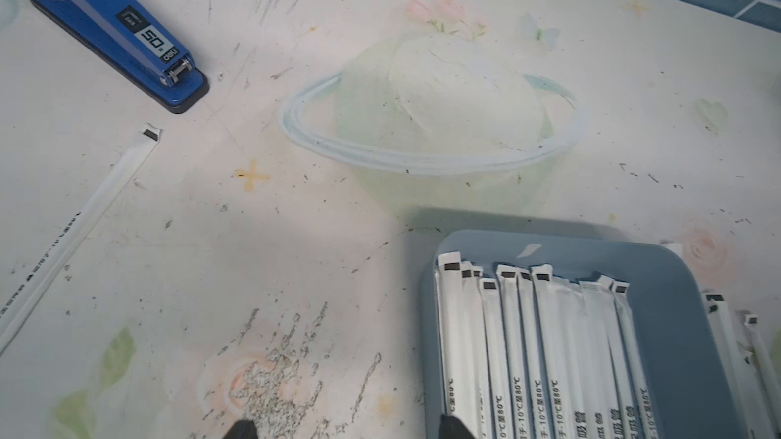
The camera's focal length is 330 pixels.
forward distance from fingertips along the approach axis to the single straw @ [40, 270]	11 centimetres.
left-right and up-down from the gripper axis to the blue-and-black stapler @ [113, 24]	Left: 15 centimetres and up: 10 centimetres.
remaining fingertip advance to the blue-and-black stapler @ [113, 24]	18 centimetres.
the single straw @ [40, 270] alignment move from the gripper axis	Left: 18 centimetres and down: 2 centimetres.
